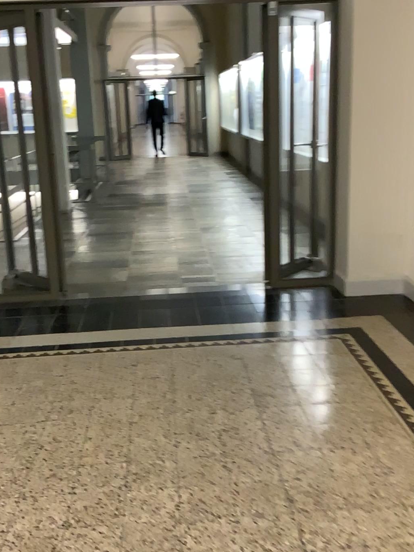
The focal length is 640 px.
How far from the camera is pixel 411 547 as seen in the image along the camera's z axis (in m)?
2.15

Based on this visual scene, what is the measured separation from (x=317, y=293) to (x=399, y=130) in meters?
1.30

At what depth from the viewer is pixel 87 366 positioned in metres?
3.66

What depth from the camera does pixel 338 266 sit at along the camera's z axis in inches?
193

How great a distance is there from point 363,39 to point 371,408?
258 cm

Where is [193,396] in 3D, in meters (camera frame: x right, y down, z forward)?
(-0.07, 0.60, 3.25)

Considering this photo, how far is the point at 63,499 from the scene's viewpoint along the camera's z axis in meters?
2.44

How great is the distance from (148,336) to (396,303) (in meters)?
1.81

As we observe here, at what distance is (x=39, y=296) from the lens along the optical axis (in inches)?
192

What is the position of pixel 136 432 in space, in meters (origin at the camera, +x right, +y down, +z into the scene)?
(-0.32, 0.70, 2.90)

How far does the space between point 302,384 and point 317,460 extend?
0.73 meters

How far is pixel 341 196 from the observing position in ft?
15.5

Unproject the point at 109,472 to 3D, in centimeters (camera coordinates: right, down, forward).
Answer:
(-39, 78, 260)

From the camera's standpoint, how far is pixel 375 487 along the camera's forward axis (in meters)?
2.47

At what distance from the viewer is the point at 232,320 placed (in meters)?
4.35

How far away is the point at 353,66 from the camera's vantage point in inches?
173

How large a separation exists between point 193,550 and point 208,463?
522 mm
